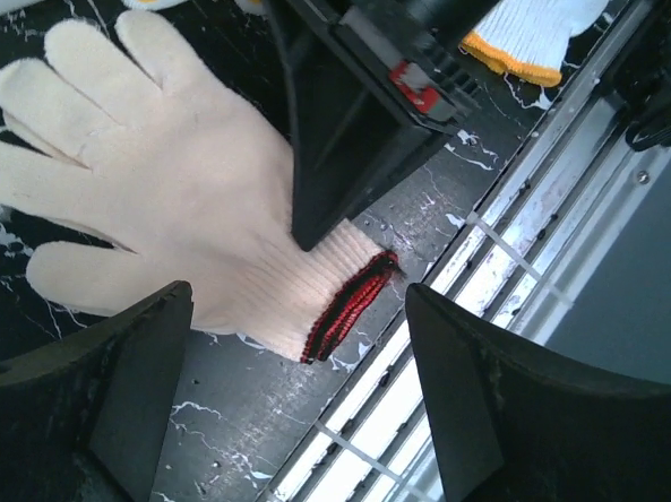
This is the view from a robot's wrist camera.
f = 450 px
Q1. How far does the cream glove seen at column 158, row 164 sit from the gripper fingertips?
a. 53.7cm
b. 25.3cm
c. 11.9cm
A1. c

